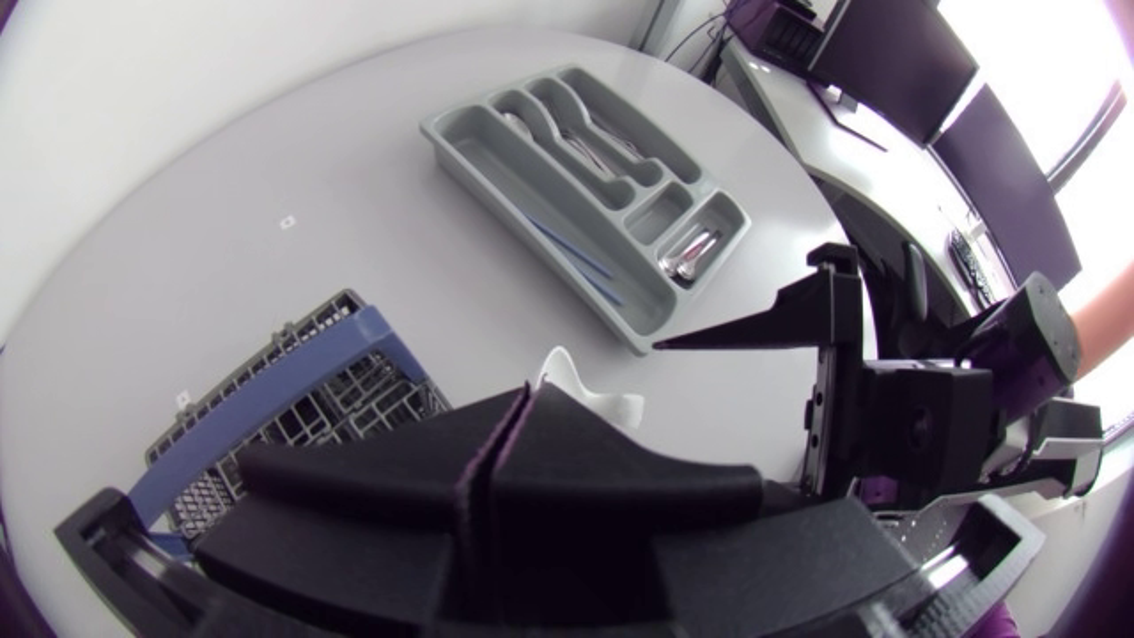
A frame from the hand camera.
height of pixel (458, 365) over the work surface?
Its height is 0.0 centimeters.
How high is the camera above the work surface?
It's 36.4 centimeters up.
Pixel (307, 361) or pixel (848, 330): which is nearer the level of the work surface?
It's pixel (307, 361).
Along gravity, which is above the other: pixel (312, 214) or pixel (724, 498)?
Pixel (724, 498) is higher.
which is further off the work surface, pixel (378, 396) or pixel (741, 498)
Pixel (741, 498) is higher.
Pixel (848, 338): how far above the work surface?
Its height is 26.6 centimeters.
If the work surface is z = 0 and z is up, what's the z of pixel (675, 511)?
Its height is 32.1 centimeters.
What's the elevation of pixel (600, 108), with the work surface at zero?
Its height is 2.2 centimeters.
